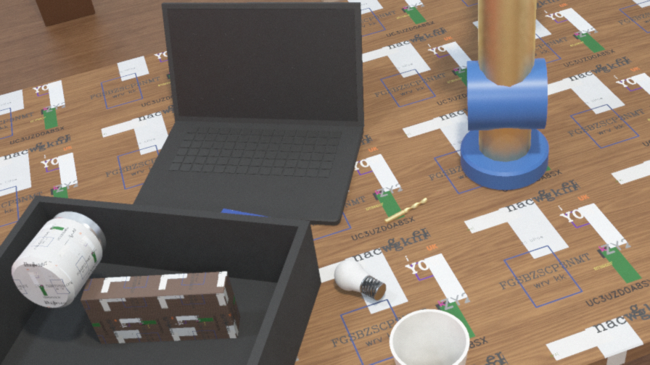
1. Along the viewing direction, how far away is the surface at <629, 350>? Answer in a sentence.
Looking through the camera, the surface at <629, 350> is about 104.0 cm away.
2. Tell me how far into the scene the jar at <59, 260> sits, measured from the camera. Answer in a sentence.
From the viewpoint of this photo, the jar at <59, 260> is 103.8 cm away.
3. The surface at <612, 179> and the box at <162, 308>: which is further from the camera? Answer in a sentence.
In terms of distance to the camera, between the surface at <612, 179> and the box at <162, 308> the larger belongs to the surface at <612, 179>.
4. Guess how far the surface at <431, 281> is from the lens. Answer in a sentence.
The depth of the surface at <431, 281> is 115.2 cm.
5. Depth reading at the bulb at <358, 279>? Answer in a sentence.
Relative to the camera, the bulb at <358, 279> sits at a depth of 112.6 cm.
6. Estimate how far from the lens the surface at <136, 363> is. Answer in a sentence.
The z-distance from the camera to the surface at <136, 363> is 110.5 cm.
